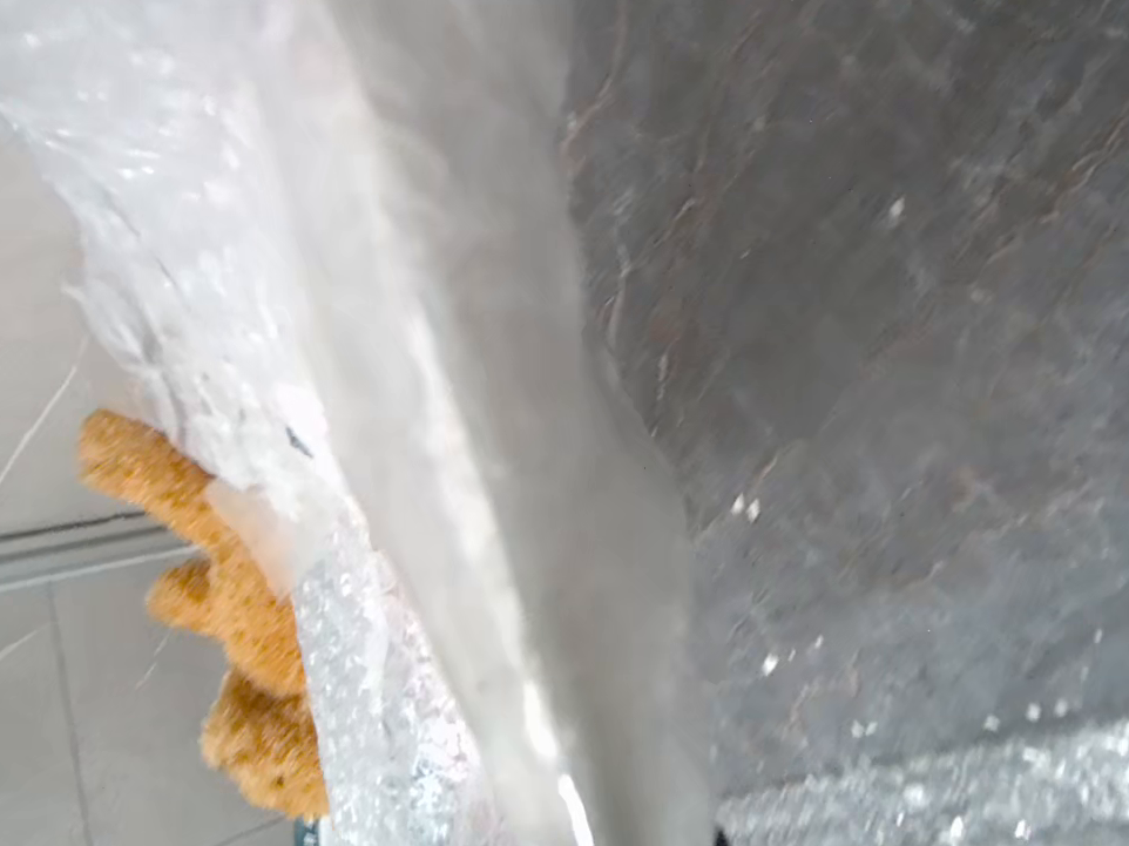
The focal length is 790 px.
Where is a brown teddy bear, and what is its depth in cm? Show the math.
Location: (210, 596)
Opposite edges: (131, 419), (307, 818)
Span in pixels = √((307 - 131)² + (818 - 419)²) = 436 px
Real span ≈ 27.7 cm
Depth = focal length × real span / span in pixels = 790 × 27.7 / 436 = 50.2 cm
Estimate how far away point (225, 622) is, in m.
0.531
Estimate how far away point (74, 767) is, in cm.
69.5
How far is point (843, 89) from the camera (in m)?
0.243
